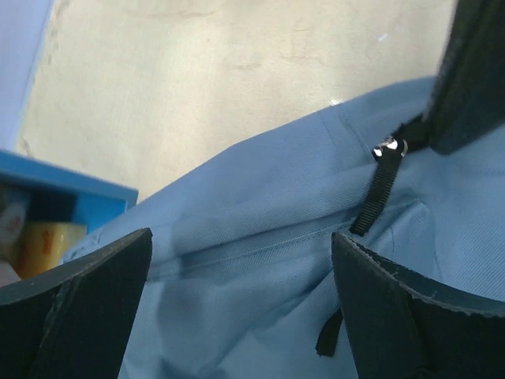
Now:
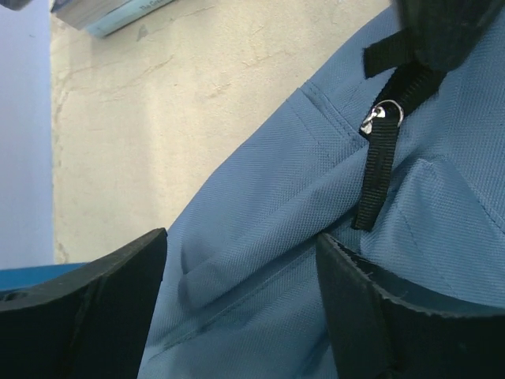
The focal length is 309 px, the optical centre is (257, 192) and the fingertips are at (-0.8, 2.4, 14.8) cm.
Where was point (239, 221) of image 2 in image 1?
[245, 191]
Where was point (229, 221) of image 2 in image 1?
[235, 188]
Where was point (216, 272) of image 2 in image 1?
[212, 227]
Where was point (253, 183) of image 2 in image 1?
[266, 165]
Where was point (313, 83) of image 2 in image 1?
[347, 109]
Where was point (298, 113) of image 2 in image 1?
[326, 124]
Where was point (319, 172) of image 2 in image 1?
[330, 171]
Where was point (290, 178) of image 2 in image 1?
[303, 169]
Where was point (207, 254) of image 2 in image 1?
[207, 207]
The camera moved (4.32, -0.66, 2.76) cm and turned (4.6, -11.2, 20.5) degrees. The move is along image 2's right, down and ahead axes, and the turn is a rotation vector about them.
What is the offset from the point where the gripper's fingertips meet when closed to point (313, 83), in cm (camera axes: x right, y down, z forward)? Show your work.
Match in image 1: (347, 109)
Lens distortion: small
Without the rotation = (347, 109) rotated by (-4.6, 11.2, -20.5) degrees = (380, 92)
Parallax in x = 380 - 313 = 67 px
Pixels from centre = 380 - 257 = 123 px
Depth = (focal length * move right - pixels from centre * move ahead) / parallax = (309 * 4.32 - 123 * 2.76) / 67 = (1334.88 - 339.48) / 67 = 995.4 / 67 = 14.9 cm
Right of the camera = (x - centre x) * depth / focal length = (313 - 257) * 14.9 / 309 = 2.7 cm
Down from the camera = (y - centre y) * depth / focal length = (83 - 192) * 14.9 / 309 = -5.3 cm
From the fingertips = (right, down, depth) - fingertips = (2.7, -5.3, 14.9) - (-0.8, 2.4, 14.8) = (3.5, -7.7, 0.1) cm
Between the fingers? no
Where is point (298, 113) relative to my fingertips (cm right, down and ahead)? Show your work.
Match in image 1: (326, 124)
Lens distortion: small
Without the rotation = (326, 124) rotated by (-4.6, 11.2, -20.5) degrees = (364, 115)
Parallax in x = 364 - 298 = 66 px
Pixels from centre = 364 - 257 = 107 px
Depth = (focal length * move right - pixels from centre * move ahead) / parallax = (309 * 4.32 - 107 * 2.76) / 66 = (1334.88 - 295.32) / 66 = 1039.56 / 66 = 15.8 cm
Right of the camera = (x - centre x) * depth / focal length = (298 - 257) * 15.8 / 309 = 2.1 cm
Down from the camera = (y - centre y) * depth / focal length = (113 - 192) * 15.8 / 309 = -4.0 cm
From the fingertips = (right, down, depth) - fingertips = (2.1, -4.0, 15.8) - (-0.8, 2.4, 14.8) = (2.9, -6.4, 1.0) cm
Between the fingers? no
